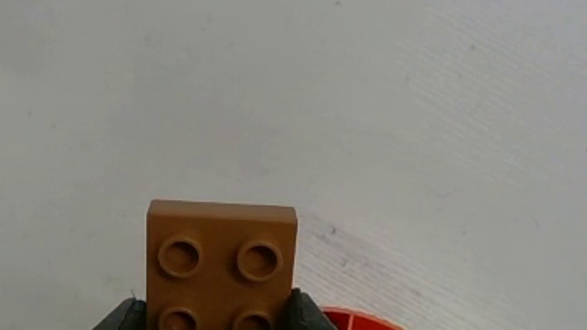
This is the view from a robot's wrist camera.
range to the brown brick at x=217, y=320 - 141 millimetres
